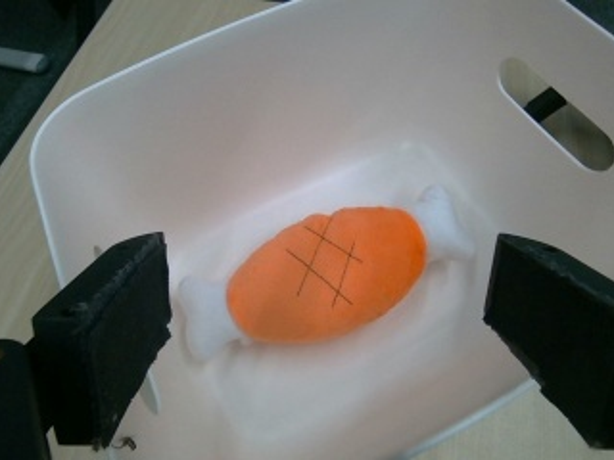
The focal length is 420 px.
Need to know the nearer one: the white plastic bin seen at x=173, y=106 or point x=415, y=317.

It looks like the white plastic bin seen at x=173, y=106 is nearer.

Determine whether point x=91, y=186 or point x=467, y=83 is closer to the camera.

I'd say point x=91, y=186.

Tell me how far into the scene point x=352, y=319 sits, measured from the camera.

It's about 9.7 inches away.

